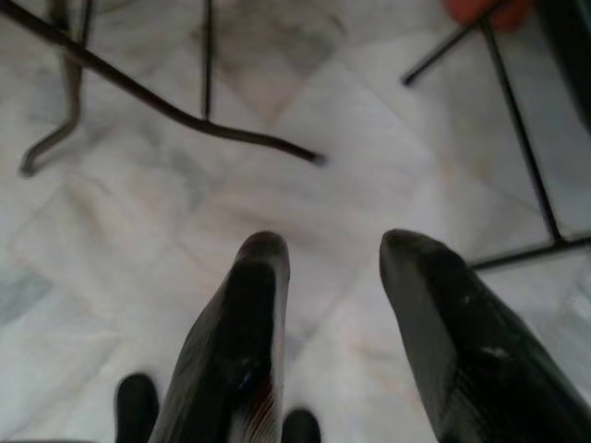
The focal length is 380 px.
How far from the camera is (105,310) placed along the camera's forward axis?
2.300ft

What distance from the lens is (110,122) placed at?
0.84 meters

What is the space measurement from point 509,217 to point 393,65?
0.41m

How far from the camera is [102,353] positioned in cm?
67.6

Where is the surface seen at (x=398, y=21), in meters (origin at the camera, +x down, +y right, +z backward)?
(-0.465, 0.239, -0.868)

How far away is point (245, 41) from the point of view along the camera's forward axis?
2.864 feet

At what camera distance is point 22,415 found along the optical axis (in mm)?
659

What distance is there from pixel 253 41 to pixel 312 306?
2.048 feet

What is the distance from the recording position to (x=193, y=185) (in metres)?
0.78

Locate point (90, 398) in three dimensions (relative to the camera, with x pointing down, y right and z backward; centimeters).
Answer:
(31.4, -36.3, -65.6)

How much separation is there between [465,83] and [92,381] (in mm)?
961

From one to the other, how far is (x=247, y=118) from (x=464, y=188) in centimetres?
48.5

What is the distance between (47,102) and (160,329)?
0.60 meters

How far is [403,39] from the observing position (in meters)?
0.85

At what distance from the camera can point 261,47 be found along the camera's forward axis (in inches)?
34.16

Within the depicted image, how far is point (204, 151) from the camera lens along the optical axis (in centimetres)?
80.3

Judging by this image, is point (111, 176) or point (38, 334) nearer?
point (38, 334)

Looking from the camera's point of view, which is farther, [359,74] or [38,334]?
[359,74]

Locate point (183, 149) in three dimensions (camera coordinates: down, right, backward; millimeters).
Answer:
(-152, -245, -808)

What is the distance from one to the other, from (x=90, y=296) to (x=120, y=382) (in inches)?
6.79
